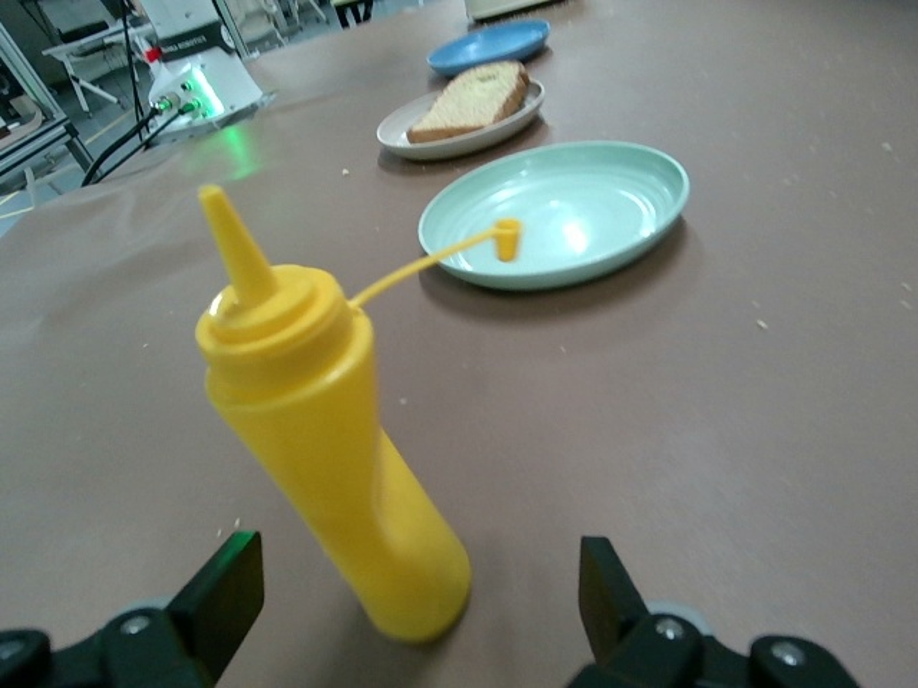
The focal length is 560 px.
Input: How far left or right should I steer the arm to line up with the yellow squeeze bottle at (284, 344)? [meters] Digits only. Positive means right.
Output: -0.030
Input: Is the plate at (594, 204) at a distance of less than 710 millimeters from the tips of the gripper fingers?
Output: Yes.
